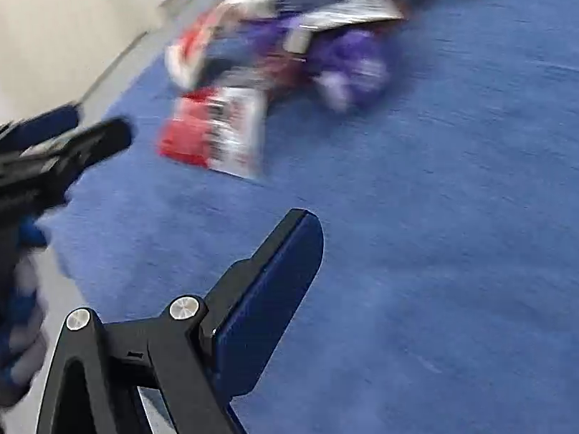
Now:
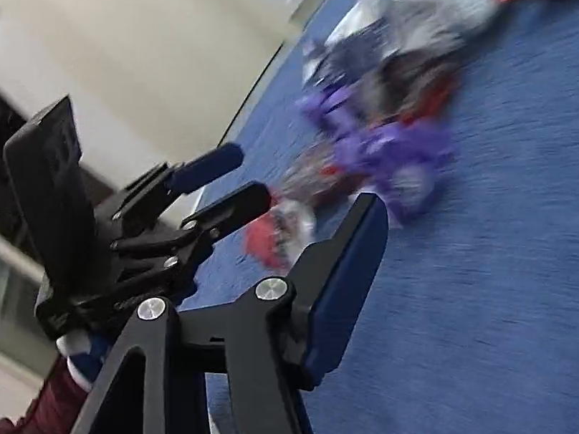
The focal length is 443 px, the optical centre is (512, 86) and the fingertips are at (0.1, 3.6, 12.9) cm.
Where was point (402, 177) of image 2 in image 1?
[364, 66]
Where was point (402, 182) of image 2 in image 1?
[363, 70]
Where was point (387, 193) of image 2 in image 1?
[347, 76]
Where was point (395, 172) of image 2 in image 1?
[359, 61]
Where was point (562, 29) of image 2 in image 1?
[477, 4]
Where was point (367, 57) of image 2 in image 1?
out of view
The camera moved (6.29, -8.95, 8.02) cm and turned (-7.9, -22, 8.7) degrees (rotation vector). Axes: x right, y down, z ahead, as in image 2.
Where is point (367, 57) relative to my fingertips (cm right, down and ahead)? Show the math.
In image 1: out of view, so can't triangulate
Depth by eye ~ 28.3 cm
Right of the camera ~ -9.7 cm
Down from the camera ~ -1.9 cm
From the fingertips = (right, down, depth) - fingertips = (-9.7, -1.9, 28.3) - (0.1, 3.6, 12.9) = (-9.8, -5.5, 15.4) cm
Between the fingers? no
